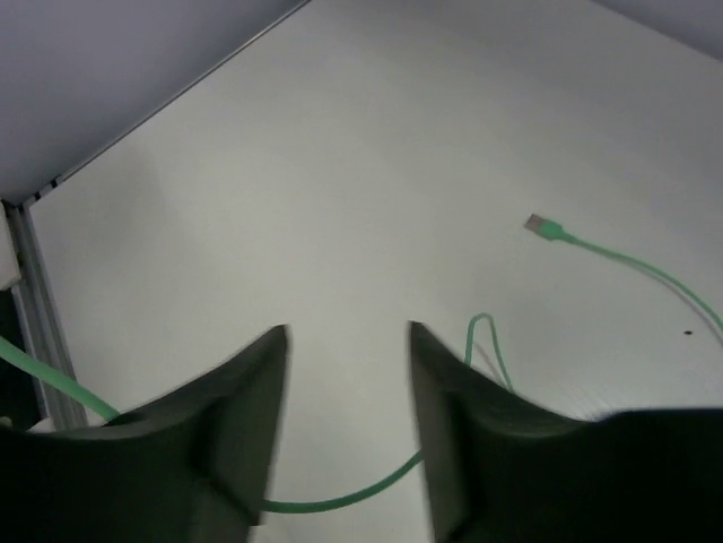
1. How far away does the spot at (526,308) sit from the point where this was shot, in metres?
0.361 metres
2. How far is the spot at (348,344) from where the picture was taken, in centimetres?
39.3 centimetres
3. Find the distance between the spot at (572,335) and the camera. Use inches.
13.5 inches
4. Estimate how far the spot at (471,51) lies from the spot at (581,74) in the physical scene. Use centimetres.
12.2 centimetres
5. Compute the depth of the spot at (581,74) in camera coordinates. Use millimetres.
443 millimetres
